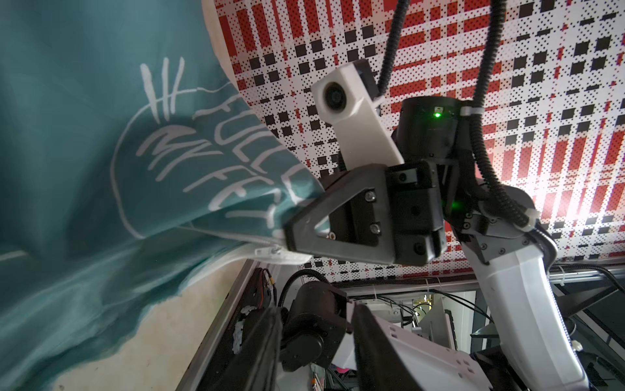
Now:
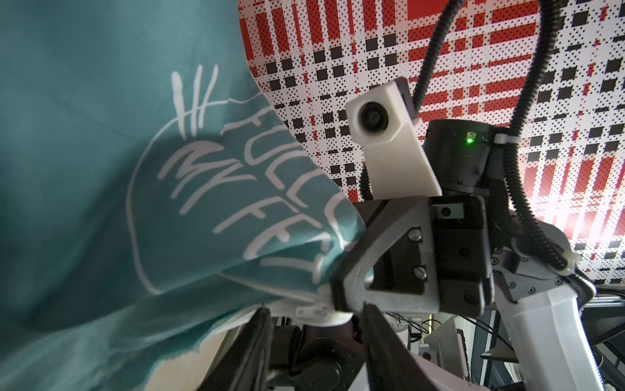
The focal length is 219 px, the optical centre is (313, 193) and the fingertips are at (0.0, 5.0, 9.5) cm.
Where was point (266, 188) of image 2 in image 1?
[231, 160]
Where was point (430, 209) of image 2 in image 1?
[388, 174]
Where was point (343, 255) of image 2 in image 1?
[297, 208]
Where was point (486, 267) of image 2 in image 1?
[433, 222]
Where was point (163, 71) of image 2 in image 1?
[133, 63]
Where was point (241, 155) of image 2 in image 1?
[211, 136]
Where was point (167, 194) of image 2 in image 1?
[144, 166]
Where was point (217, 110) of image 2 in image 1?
[187, 98]
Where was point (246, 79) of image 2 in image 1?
[216, 70]
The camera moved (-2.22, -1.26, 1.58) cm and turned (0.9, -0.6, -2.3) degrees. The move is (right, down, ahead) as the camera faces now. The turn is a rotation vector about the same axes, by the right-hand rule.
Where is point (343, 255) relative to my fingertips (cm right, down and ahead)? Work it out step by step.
In image 1: (297, 208)
Lens distortion: small
Corrected for the turn = (297, 208) rotated by (-0.9, 0.6, 2.3) degrees = (299, 211)
Parallax in x = 299 - 343 = -44 px
Pixels from centre = 299 - 313 = -14 px
Depth = (focal length * move right - pixels from centre * move ahead) / parallax = (219 * (-2.22) - (-14) * 1.58) / (-44) = (-486.18 - (-22.12)) / (-44) = -464.06 / (-44) = 10.5 cm
Right of the camera ≈ 1.4 cm
Down from the camera ≈ 2.8 cm
From the fingertips = (right, down, depth) - fingertips = (1.4, 2.8, 10.5) - (0.0, 5.0, 9.5) = (1.4, -2.2, 1.0) cm
Between the fingers? no
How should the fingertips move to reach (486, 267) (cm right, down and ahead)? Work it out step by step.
In image 1: (433, 222)
Lens distortion: small
Corrected for the turn = (433, 222) rotated by (-0.9, 0.6, 2.3) degrees = (435, 231)
Parallax in x = 435 - 486 = -51 px
Pixels from centre = 435 - 313 = 122 px
Depth = (focal length * move right - pixels from centre * move ahead) / parallax = (219 * (-2.22) - 122 * 1.58) / (-51) = (-486.18 - 192.76) / (-51) = -678.94 / (-51) = 13.3 cm
Right of the camera ≈ 10.6 cm
Down from the camera ≈ 4.3 cm
From the fingertips = (right, down, depth) - fingertips = (10.6, 4.3, 13.3) - (0.0, 5.0, 9.5) = (10.6, -0.7, 3.8) cm
Between the fingers? no
